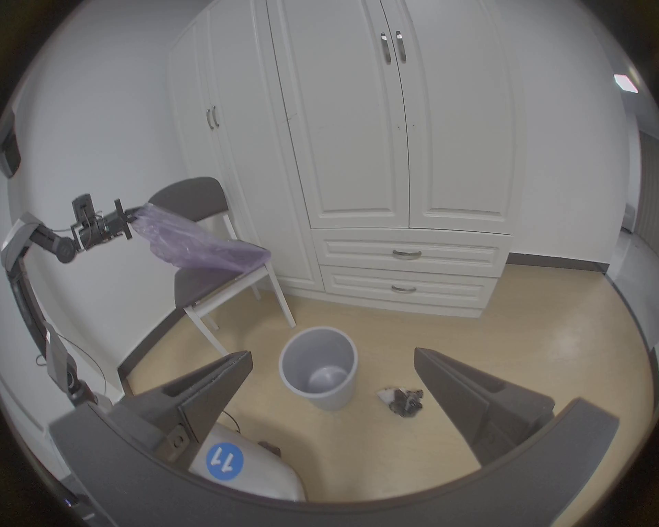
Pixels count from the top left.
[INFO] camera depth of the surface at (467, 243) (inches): 21
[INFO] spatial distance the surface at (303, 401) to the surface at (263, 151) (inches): 39
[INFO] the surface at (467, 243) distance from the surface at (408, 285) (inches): 12
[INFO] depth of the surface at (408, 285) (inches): 29
